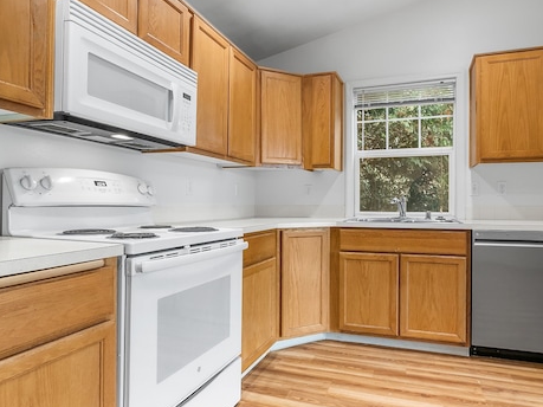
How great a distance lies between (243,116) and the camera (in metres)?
2.84

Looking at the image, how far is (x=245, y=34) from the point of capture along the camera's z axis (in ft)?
10.7

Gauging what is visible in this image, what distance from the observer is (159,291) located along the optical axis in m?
1.44

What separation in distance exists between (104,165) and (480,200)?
277cm

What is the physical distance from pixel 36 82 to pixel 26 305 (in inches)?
32.2

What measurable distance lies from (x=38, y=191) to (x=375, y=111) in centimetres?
274

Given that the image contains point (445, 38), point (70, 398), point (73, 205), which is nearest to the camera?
point (70, 398)

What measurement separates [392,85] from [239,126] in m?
1.49

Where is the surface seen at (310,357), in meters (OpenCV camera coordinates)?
(0.27, 1.05, 2.63)

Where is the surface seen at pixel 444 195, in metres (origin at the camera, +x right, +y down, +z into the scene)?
(1.49, -0.07, 3.22)

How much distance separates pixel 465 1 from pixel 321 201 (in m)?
2.07

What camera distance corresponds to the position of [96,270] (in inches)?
49.0

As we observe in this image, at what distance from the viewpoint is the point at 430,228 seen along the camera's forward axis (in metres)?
2.62

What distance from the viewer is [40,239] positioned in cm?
148

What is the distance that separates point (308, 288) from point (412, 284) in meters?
0.74

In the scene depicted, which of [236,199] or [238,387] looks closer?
[238,387]

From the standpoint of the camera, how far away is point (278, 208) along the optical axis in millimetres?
3686

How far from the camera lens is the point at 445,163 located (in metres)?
3.22

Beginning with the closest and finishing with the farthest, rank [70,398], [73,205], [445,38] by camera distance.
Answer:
[70,398] → [73,205] → [445,38]

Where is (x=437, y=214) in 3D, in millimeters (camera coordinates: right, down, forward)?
(1418, 96, 3205)

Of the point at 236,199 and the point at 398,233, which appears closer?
the point at 398,233

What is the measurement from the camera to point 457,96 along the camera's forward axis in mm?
3108

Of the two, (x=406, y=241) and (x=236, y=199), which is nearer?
(x=406, y=241)
